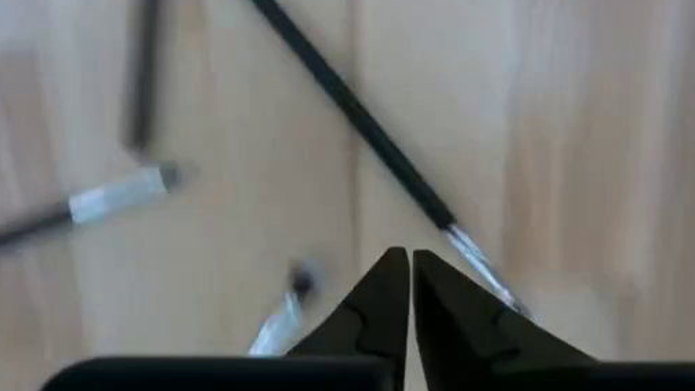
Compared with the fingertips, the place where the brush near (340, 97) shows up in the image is higher.
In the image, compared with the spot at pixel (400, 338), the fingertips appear higher.
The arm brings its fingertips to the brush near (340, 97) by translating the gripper 19 millimetres left, 36 millimetres up and 31 millimetres forward.
